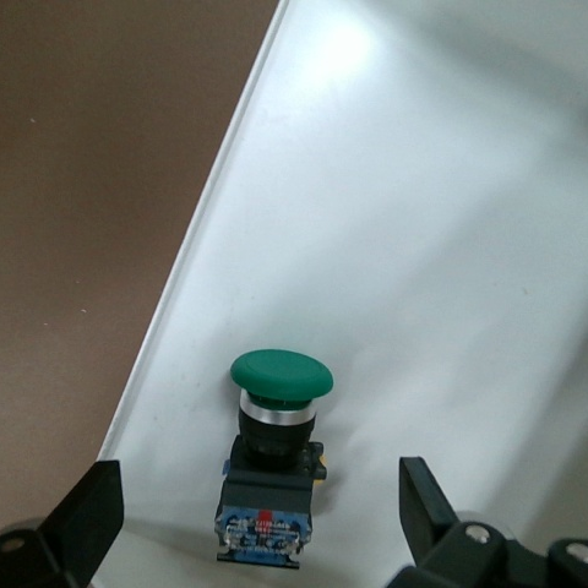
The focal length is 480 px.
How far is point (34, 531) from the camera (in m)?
0.112
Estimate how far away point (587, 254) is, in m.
0.187
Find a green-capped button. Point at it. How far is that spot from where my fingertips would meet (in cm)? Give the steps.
Where the fingertips would meet: at (260, 468), depth ~ 16.4 cm
Green-capped button: at (273, 374), depth ~ 16.8 cm
Forward = object depth - fingertip depth = 16.8 - 16.4 = 0.4 cm
Right of the fingertips ~ 0.4 cm
Down from the fingertips ~ -3.2 cm
Total distance = sqrt(forward**2 + right**2 + down**2) = sqrt(0.4**2 + 0.4**2 + (-3.2)**2) = 3.2 cm
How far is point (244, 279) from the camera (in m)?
0.187
